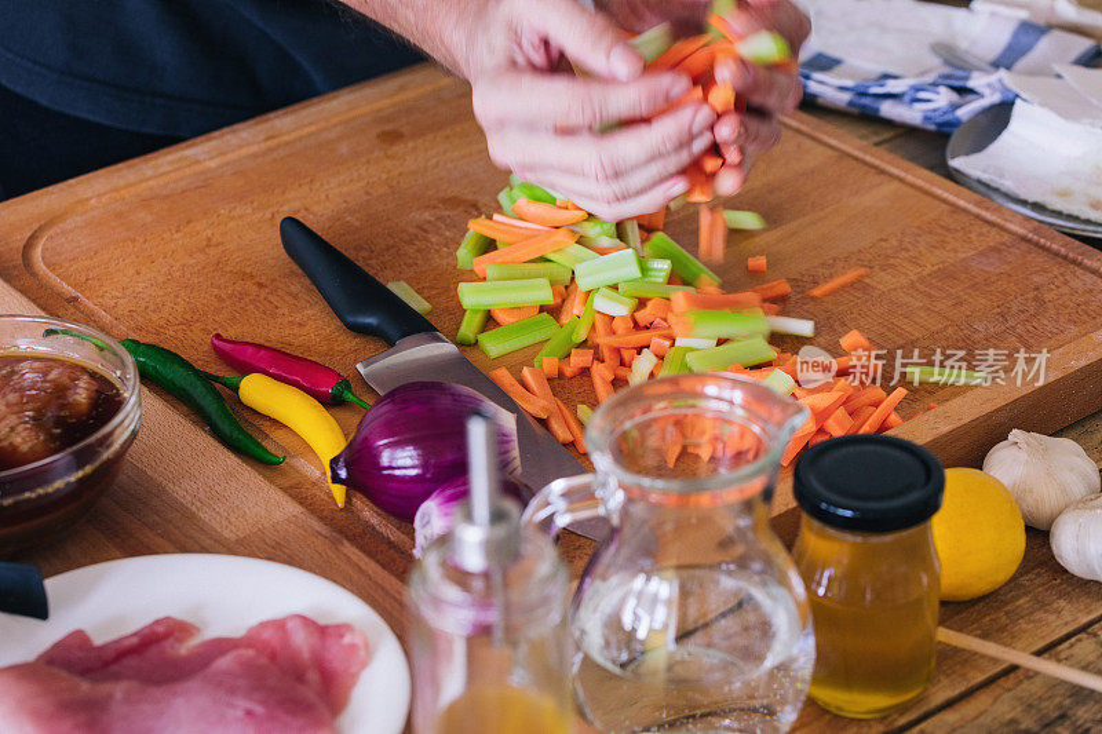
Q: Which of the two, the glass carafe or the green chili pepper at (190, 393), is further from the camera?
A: green chili pepper
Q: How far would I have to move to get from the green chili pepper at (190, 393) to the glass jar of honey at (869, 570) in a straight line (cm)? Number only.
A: 43.2
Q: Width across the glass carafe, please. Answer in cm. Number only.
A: 11.5
